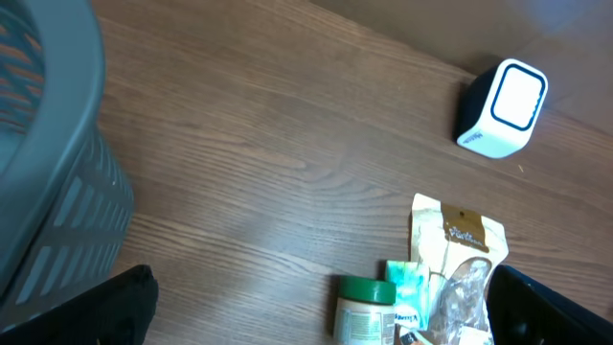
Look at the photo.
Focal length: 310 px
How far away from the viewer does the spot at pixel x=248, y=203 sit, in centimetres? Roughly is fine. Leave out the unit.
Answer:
39
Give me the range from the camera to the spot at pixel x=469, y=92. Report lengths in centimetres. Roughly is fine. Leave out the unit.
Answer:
50
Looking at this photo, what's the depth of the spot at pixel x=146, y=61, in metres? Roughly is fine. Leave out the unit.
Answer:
0.40
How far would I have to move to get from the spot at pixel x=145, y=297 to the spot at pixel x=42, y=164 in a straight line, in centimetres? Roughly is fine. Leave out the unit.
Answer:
7
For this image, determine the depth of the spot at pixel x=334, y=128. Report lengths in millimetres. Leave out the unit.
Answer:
447
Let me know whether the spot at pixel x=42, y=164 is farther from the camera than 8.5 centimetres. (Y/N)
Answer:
Y
